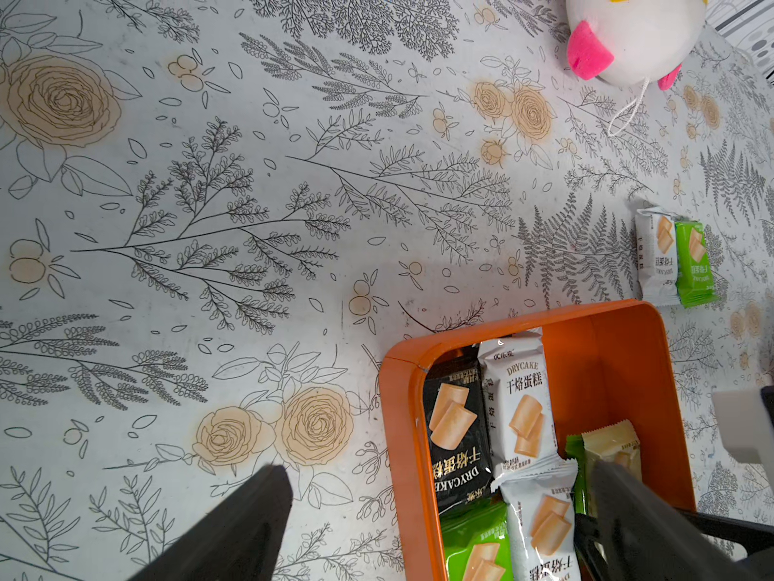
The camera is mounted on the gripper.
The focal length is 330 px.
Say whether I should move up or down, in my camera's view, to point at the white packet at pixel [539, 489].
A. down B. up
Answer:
A
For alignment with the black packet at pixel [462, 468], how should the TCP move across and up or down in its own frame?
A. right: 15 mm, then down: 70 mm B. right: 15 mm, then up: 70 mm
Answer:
A
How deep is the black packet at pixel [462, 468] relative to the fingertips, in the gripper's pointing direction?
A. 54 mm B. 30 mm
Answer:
A
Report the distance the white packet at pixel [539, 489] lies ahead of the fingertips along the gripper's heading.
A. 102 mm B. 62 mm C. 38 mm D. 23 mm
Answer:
B
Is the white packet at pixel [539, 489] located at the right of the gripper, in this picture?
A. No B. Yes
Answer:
B
